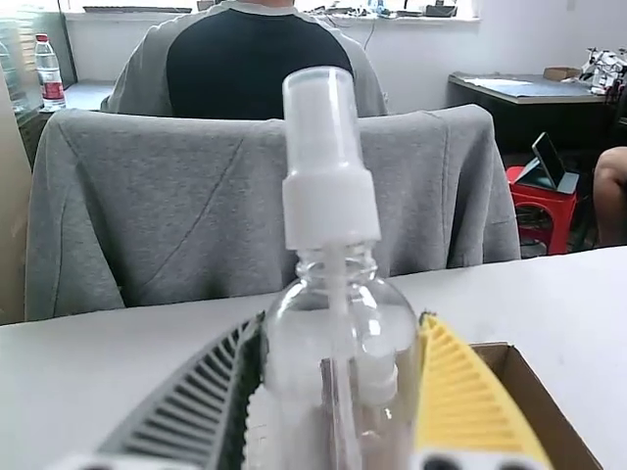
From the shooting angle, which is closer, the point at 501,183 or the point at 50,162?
the point at 50,162

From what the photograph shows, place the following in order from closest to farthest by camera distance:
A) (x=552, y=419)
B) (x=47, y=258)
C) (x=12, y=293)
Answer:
(x=552, y=419) → (x=47, y=258) → (x=12, y=293)

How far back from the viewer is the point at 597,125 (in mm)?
1733

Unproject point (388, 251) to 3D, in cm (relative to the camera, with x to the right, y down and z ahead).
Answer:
(8.6, 1.8, 51.4)

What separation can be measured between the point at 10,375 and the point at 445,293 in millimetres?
429

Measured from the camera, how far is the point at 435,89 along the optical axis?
7.095 ft

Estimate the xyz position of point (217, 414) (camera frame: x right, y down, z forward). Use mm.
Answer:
(-19, 35, 86)

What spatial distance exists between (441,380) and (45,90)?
1.630 metres

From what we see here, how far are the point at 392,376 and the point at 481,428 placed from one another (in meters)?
0.028

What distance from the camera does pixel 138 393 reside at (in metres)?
0.368

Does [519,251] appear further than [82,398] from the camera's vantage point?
Yes

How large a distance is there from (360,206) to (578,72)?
2.204 meters

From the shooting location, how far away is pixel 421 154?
18.38 inches

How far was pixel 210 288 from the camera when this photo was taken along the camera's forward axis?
0.481 m

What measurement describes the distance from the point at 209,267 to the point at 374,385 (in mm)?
381

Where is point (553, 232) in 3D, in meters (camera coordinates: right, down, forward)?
(0.843, -0.011, 1.571)

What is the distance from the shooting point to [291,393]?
110 millimetres

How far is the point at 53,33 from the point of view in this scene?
168.0cm

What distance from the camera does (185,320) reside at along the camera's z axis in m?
0.450

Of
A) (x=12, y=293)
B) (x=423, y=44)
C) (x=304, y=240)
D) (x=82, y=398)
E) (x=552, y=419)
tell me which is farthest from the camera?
(x=423, y=44)

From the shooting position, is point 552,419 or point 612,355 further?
point 612,355

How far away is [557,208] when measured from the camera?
147.9 centimetres
